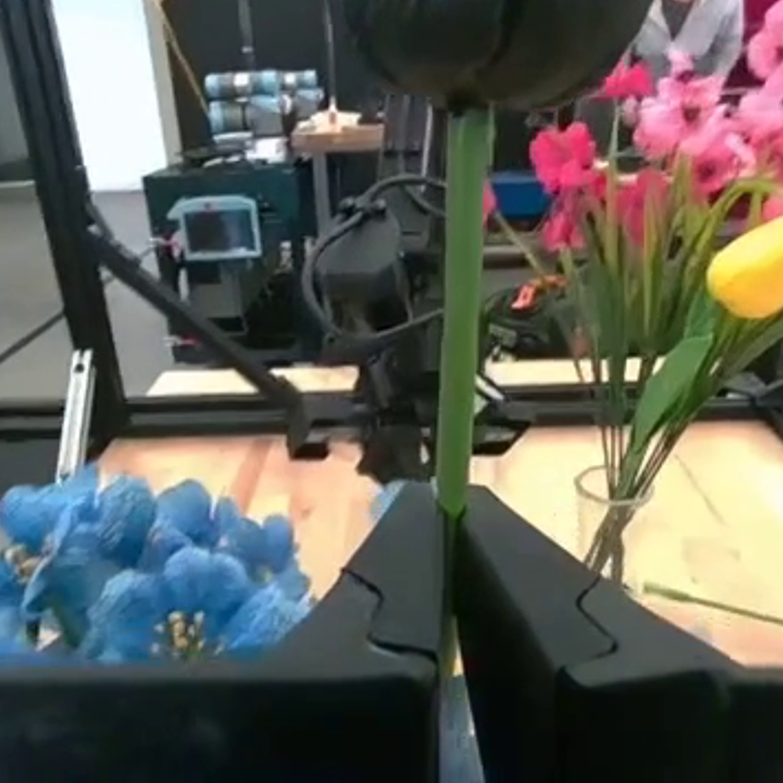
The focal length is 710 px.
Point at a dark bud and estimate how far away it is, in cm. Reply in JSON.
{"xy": [506, 47], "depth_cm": 7.9}
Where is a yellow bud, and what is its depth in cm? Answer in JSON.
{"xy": [762, 267], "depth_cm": 28.4}
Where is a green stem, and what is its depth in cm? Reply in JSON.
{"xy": [473, 122], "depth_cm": 8.7}
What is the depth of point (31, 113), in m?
0.65
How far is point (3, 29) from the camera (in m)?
0.63
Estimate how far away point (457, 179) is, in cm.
8.9
